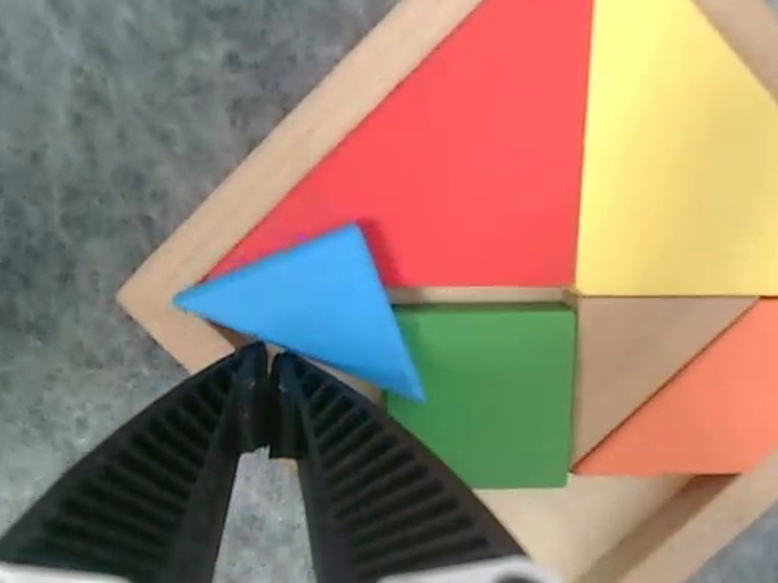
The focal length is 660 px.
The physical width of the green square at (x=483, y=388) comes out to 3.6 cm.
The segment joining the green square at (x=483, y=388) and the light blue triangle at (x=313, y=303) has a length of 3.7 cm.
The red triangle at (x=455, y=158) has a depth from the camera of 12.2 cm.
